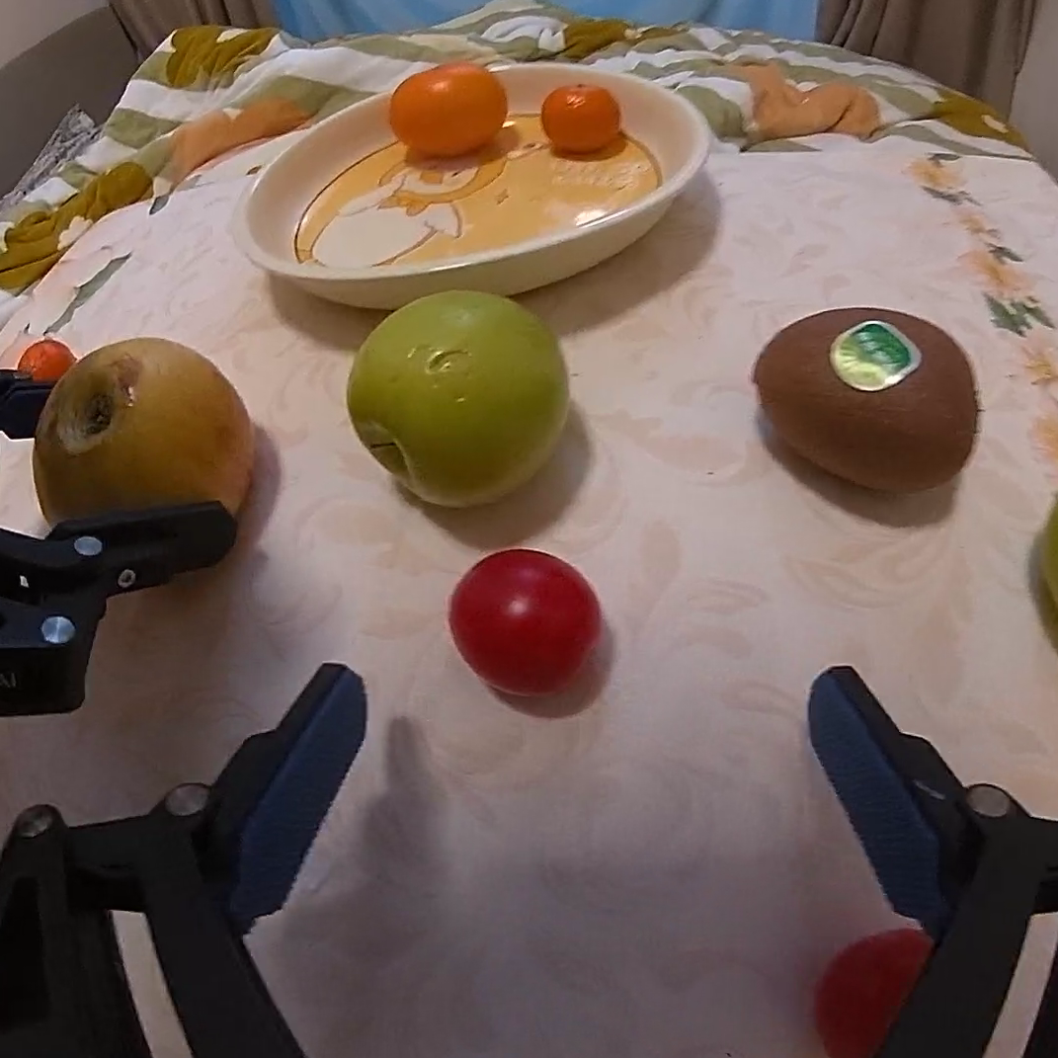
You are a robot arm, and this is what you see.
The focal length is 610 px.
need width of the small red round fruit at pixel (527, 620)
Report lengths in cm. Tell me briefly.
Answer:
Roughly 3.2 centimeters.
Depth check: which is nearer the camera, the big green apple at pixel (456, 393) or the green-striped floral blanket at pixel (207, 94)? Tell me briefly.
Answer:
The nearer one is the big green apple.
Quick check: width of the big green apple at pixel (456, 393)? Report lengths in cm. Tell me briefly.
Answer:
Around 5.2 centimeters, I'd say.
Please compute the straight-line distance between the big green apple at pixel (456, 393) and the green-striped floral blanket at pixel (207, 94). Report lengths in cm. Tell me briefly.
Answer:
Just about 111.0 centimeters.
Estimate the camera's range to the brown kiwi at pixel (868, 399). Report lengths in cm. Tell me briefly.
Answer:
Maybe 13.0 centimeters.
